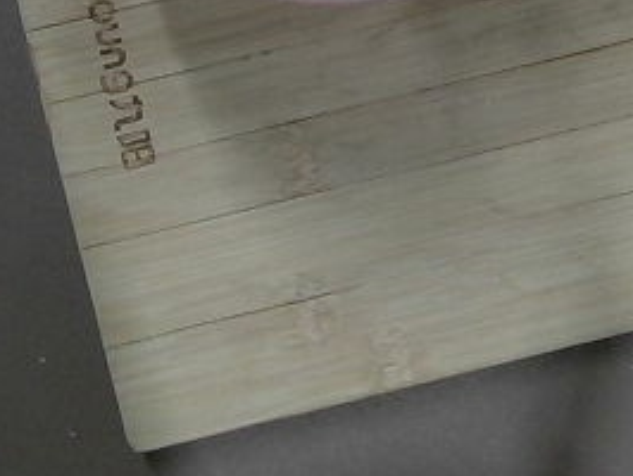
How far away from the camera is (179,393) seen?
340mm

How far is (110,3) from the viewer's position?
0.326 metres

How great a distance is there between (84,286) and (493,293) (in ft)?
0.415

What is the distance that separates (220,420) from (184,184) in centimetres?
7.2

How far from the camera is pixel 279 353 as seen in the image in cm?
33.8

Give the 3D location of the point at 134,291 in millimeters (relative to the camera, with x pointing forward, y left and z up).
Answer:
(336, 55, -16)

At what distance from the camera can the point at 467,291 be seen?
336mm

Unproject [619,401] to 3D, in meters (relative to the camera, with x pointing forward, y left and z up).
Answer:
(0.349, -0.095, -0.051)

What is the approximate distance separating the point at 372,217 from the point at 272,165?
0.112ft

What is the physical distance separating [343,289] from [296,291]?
0.047 feet

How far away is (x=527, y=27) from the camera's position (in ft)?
1.073

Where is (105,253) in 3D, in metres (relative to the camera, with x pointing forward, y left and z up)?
(0.335, 0.064, -0.004)

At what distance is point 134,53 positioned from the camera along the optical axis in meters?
0.327

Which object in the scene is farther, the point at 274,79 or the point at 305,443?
the point at 305,443

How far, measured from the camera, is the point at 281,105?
12.96 inches

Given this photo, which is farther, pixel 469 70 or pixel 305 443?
pixel 305 443

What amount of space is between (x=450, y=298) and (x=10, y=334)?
13.7 cm

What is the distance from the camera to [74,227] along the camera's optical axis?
33.4 centimetres

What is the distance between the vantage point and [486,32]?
327 mm

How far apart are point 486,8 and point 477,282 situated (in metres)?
0.083
